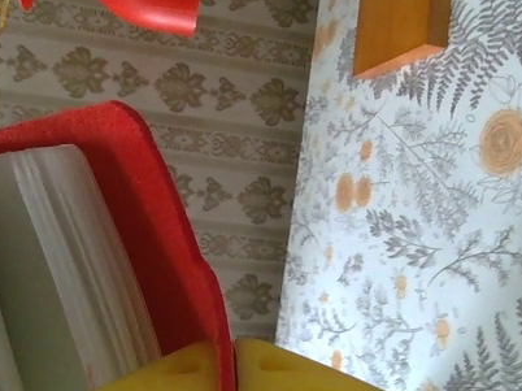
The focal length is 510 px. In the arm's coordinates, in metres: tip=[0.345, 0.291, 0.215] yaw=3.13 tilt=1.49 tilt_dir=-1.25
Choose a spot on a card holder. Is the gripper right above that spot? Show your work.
Card holder: pixel (38, 290)
Spot straight below the gripper: right of the picture
Offset right in the picture ~ 0.009 m (measured parallel to the ground, though from here the point appears left of the landing spot)
Offset up in the picture ~ 0.006 m
Picture right, in the arm's axes = (cos(yaw), sin(yaw)) = (cos(3.13), sin(3.13)) = (-1.000, 0.012)
Picture up, in the arm's axes = (-sin(yaw), cos(yaw)) = (-0.012, -1.000)
Move = offset right * picture right + offset up * picture up = 0.009 * (-1.000, 0.012) + 0.006 * (-0.012, -1.000) = (-0.009, -0.006) m
Target = tip + move = (0.345, 0.291) + (-0.009, -0.006) = (0.336, 0.285) m
Length of the move = sqrt((-0.009)**2 + (-0.006)**2) = 0.011 m
Lined up (within 0.02 m)? 0.011 < 0.02, so yes
